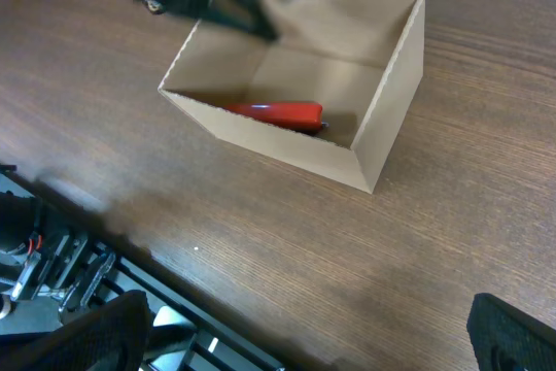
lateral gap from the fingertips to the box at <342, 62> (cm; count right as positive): 3.2
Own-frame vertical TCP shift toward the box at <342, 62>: up
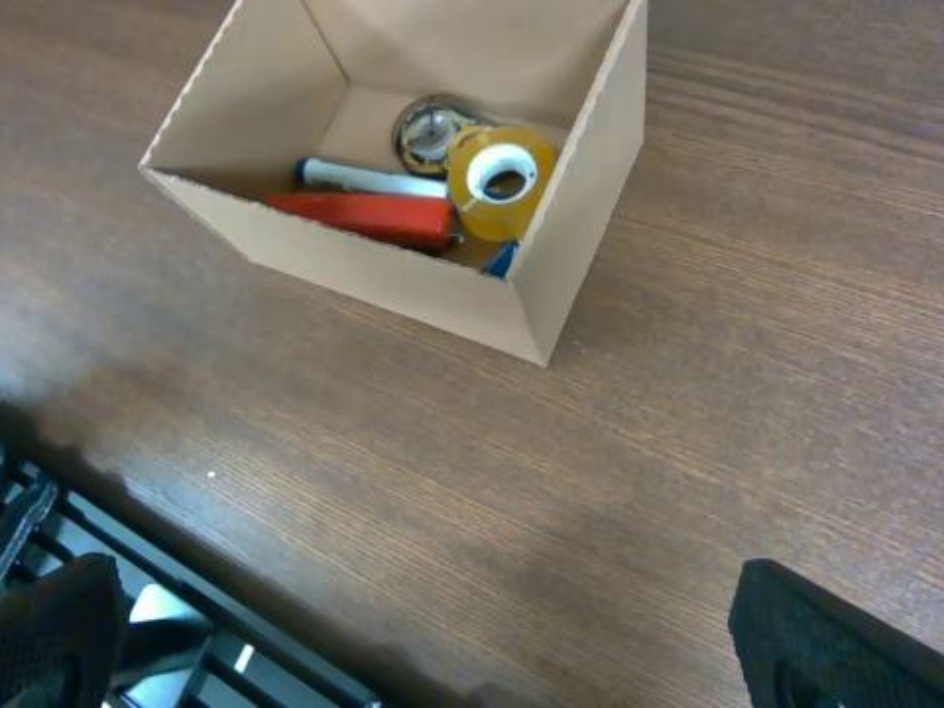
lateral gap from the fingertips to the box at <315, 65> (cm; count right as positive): -6.9
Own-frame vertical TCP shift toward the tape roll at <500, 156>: up
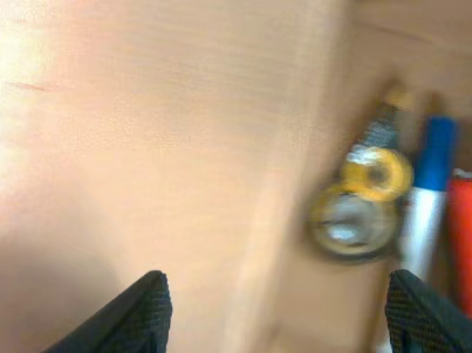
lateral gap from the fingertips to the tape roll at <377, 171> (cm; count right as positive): 5.1
